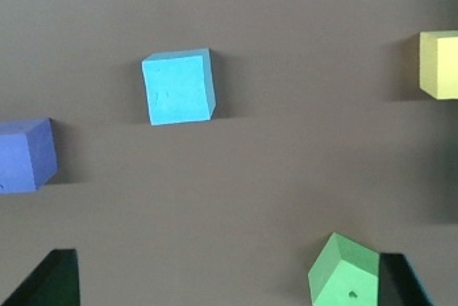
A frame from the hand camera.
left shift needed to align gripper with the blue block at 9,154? Yes
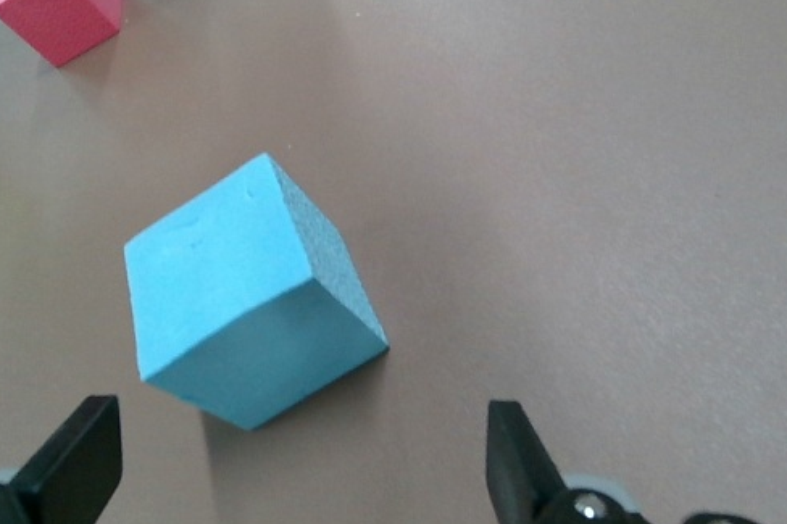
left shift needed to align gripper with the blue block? Yes
